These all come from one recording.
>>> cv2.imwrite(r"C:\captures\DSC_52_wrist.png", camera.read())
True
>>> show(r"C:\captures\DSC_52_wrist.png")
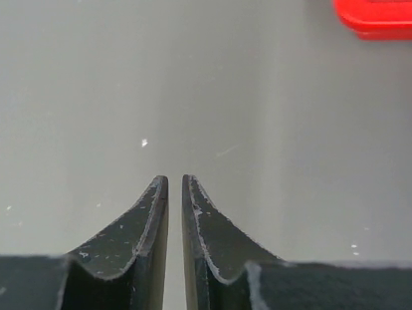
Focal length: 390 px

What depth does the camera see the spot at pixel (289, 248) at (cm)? 29.7
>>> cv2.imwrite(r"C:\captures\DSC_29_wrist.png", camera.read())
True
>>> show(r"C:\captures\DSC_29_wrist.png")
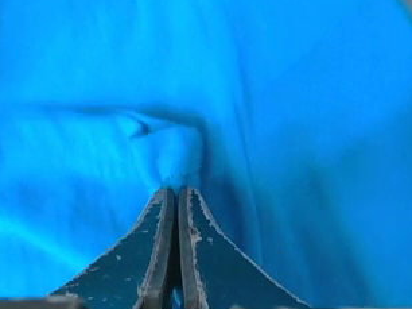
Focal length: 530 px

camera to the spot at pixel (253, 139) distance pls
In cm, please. 15.1
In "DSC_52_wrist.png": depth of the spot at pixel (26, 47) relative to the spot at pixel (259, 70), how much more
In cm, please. 6.7
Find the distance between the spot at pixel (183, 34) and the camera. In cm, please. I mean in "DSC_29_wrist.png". 16.0
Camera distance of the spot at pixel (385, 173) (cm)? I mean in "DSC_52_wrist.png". 28.2
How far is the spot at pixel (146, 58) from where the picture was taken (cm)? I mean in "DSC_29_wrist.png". 16.6
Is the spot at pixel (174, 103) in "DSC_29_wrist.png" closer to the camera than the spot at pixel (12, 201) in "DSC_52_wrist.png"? yes
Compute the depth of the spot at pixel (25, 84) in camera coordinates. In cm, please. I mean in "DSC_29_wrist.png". 18.6
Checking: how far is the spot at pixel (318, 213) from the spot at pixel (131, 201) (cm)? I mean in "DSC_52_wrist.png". 15.3
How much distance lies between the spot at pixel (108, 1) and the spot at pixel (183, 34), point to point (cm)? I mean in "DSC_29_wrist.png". 3.2
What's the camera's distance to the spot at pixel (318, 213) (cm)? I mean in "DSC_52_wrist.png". 29.3
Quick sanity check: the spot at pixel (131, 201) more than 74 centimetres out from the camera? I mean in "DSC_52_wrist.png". no
